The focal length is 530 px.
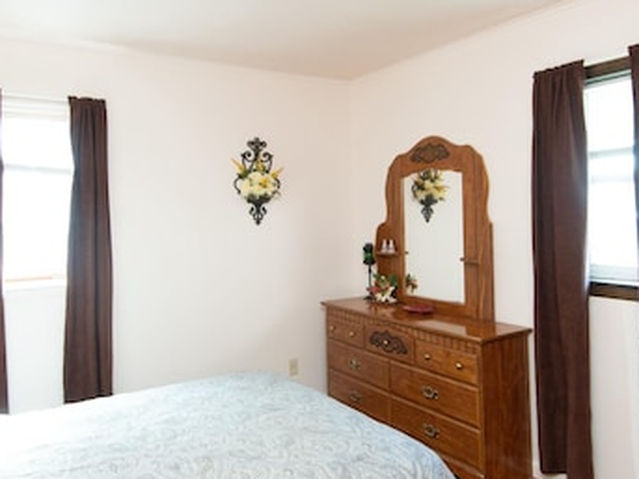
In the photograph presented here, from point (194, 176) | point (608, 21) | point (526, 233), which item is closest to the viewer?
point (608, 21)

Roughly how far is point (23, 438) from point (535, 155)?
278cm

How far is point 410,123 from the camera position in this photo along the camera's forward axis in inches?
151

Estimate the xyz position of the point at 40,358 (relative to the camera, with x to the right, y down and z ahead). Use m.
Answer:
(-1.66, 0.70, 3.25)

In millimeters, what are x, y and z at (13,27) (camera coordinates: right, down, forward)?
(-1749, -1222, 2971)

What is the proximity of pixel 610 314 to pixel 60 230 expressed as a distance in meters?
3.17

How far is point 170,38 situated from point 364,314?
85.7 inches

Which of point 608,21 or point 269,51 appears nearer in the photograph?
point 608,21

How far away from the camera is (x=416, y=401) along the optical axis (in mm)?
3275

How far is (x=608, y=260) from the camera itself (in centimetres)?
279

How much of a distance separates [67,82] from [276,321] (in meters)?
2.18

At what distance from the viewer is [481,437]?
2893 millimetres

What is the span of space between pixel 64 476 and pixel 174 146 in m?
2.33

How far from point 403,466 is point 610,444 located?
4.88ft

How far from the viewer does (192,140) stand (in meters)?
3.72

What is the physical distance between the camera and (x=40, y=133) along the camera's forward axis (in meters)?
3.27

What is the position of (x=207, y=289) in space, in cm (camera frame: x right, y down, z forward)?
(-79, 34, 379)

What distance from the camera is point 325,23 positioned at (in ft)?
9.95

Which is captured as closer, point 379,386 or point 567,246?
point 567,246

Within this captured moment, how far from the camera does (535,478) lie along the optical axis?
314cm

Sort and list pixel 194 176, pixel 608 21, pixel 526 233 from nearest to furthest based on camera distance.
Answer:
1. pixel 608 21
2. pixel 526 233
3. pixel 194 176

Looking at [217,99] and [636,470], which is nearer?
[636,470]

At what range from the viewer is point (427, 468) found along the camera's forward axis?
1949mm
